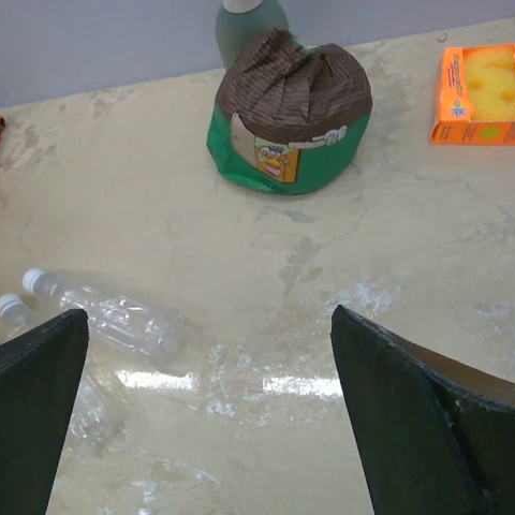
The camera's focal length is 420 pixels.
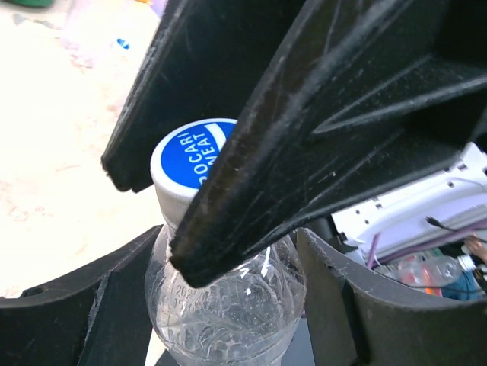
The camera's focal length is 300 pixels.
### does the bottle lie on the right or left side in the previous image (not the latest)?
Left.

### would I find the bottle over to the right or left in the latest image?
Right.

